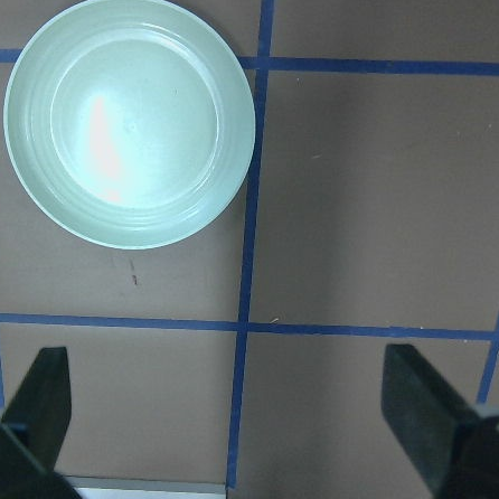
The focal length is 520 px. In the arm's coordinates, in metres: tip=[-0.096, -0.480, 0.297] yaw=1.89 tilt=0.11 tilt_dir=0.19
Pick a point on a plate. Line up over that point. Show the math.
Plate: pixel (128, 118)
Spot straight below the gripper: (214, 170)
Offset right in the picture: about -0.069 m
Offset up in the picture: about 0.043 m
Picture right, in the arm's axes = (cos(yaw), sin(yaw)) = (cos(1.89), sin(1.89)) = (-0.314, 0.949)
Picture up, in the arm's axes = (-sin(yaw), cos(yaw)) = (-0.949, -0.314)
Move = offset right * picture right + offset up * picture up = -0.069 * (-0.314, 0.949) + 0.043 * (-0.949, -0.314) = (-0.019, -0.079) m
New position = tip + move = (-0.096, -0.480) + (-0.019, -0.079) = (-0.115, -0.559) m
Distance to move = sqrt((-0.019)^2 + (-0.079)^2) = 0.081 m
Lined up before the move (within 0.02 m)? 0.081 >= 0.02, so no
